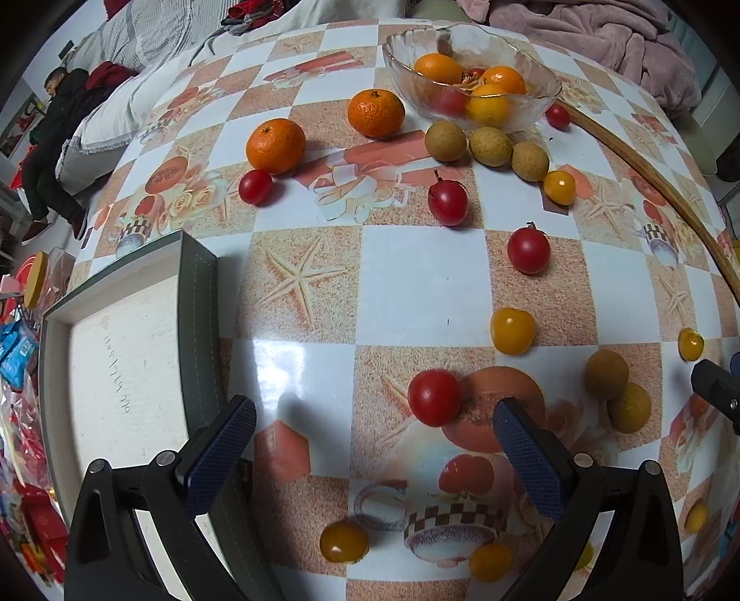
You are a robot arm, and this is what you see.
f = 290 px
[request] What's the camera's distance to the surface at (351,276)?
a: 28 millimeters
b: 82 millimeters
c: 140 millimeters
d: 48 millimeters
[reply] c
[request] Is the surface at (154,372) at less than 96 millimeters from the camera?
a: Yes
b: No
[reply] b
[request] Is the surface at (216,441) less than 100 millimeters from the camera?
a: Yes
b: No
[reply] a
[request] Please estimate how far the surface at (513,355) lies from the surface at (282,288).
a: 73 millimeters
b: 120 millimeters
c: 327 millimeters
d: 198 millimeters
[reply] b
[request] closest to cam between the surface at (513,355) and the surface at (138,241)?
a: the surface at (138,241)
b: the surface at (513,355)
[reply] b
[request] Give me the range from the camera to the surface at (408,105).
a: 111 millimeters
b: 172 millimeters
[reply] b
